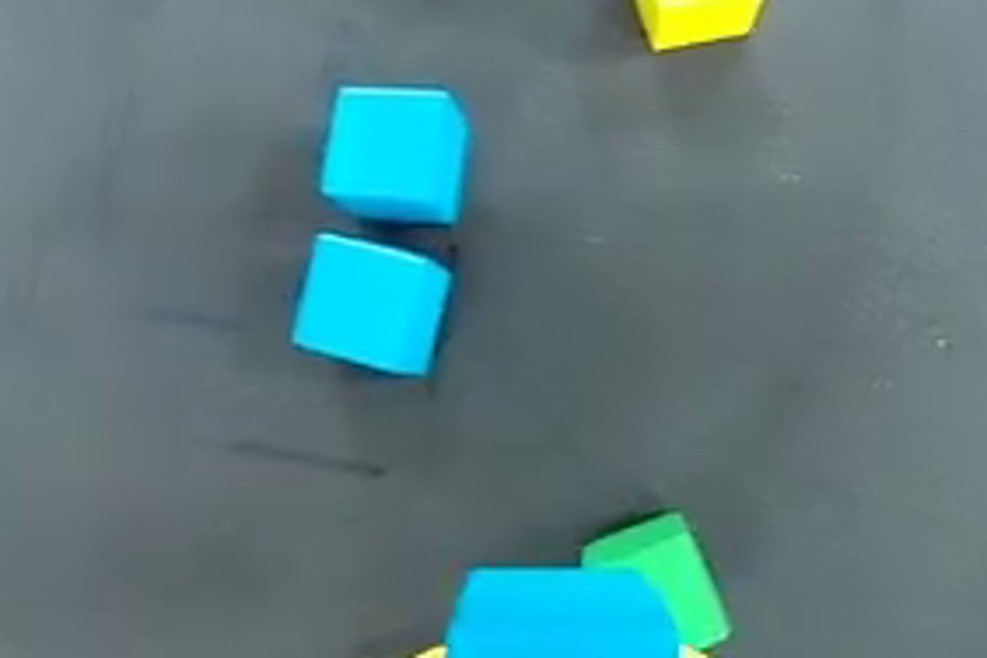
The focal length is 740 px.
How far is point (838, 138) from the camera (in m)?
0.201
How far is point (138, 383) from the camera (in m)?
0.216
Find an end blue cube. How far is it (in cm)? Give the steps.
Location: (372, 302)
Opposite edges: (358, 362), (387, 246)
Size in the image = sqrt((387 - 358)**2 + (362 - 246)**2) = 120 px
Physical size ~ 3.0 cm
Depth = focal length * physical size / size in the image = 740 * 3.0 / 120 = 18.5 cm
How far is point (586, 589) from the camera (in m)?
0.110
